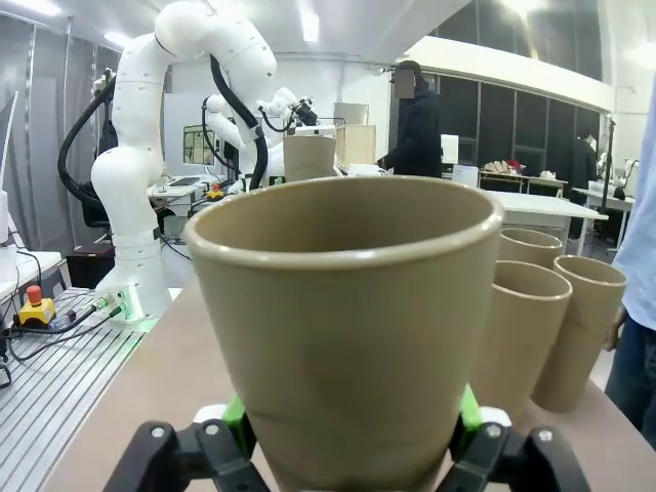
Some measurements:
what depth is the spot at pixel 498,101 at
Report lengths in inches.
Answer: 227.1 inches
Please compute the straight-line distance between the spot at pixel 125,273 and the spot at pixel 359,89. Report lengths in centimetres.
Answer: 593.8 centimetres
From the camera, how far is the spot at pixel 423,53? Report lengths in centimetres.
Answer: 527.5 centimetres
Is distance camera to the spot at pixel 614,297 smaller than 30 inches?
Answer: yes
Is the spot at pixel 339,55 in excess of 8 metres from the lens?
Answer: no
